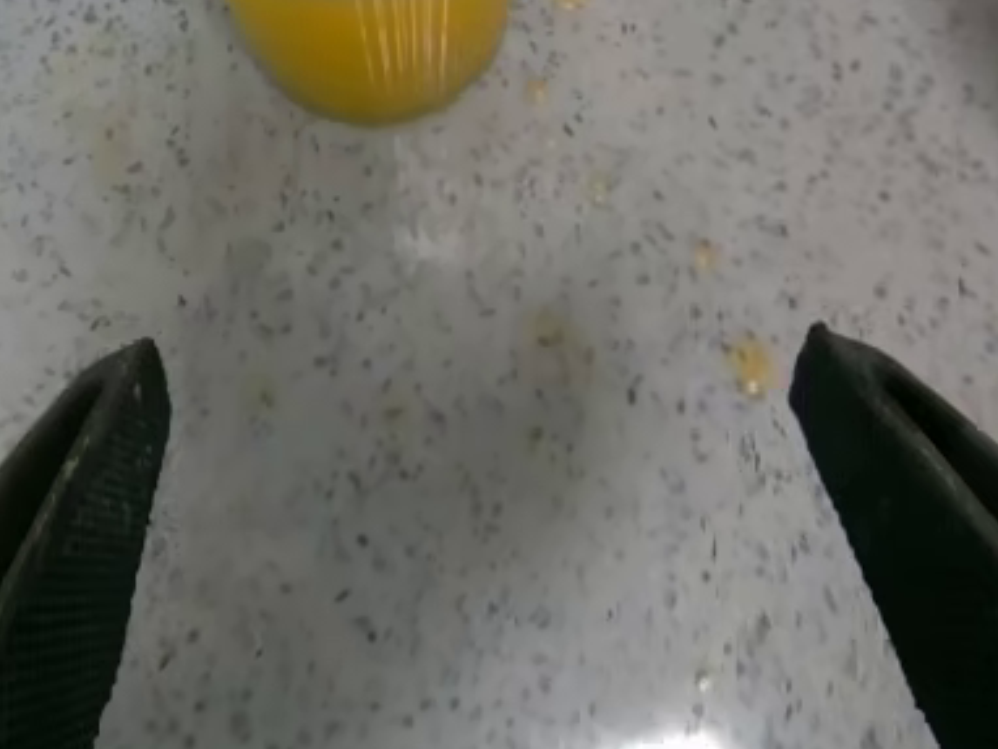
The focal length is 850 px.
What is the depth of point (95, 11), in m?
0.230
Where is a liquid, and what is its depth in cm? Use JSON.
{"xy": [367, 6], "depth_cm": 16.6}
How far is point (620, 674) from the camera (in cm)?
20.0
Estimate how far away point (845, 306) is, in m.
0.210
